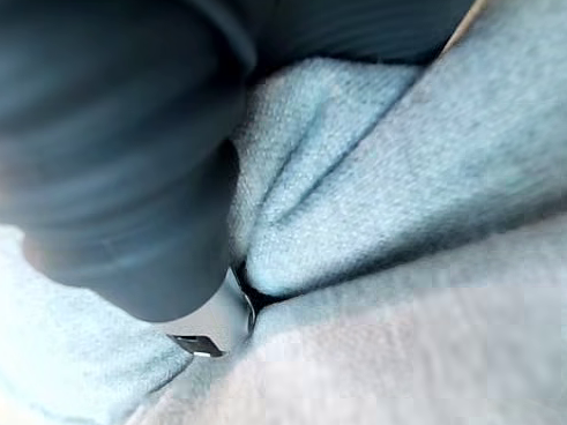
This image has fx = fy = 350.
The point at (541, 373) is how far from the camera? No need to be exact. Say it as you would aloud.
Sixty-two millimetres.
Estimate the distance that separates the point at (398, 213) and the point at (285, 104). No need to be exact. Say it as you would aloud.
Thirty-six millimetres.
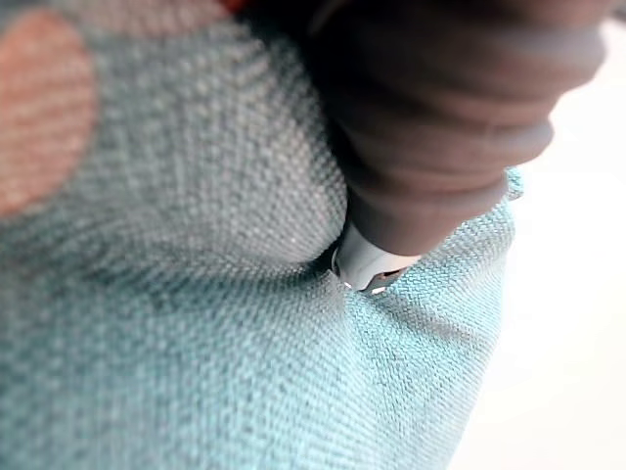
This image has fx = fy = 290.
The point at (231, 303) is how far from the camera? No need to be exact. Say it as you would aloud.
Sixty-six millimetres.
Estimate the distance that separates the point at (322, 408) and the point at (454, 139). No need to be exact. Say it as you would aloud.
Seventy millimetres.
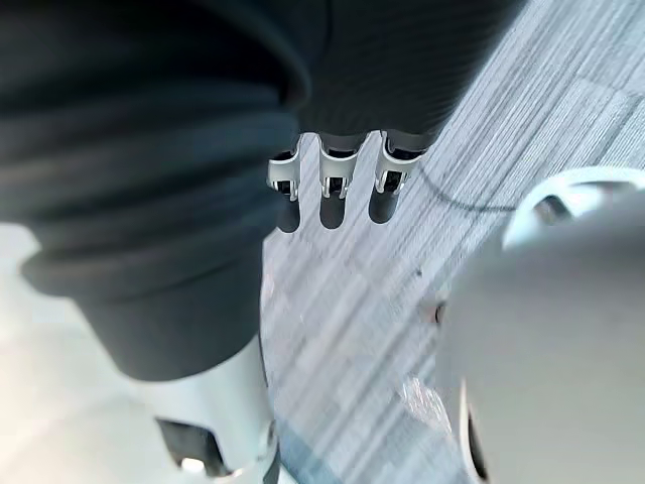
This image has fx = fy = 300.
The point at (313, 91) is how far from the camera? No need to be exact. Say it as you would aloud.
Sixty-five millimetres.
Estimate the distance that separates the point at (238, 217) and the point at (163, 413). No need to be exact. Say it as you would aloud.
Forty-seven millimetres.
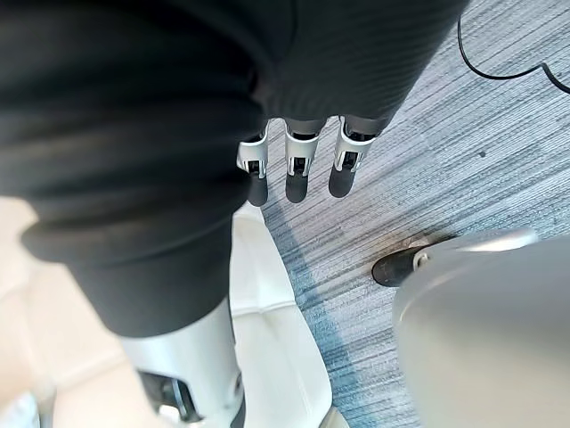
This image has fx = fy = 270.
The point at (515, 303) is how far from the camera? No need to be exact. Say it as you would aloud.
One hundred thirty millimetres.
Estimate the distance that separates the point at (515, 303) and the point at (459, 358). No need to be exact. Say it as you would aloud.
Thirty-eight millimetres.
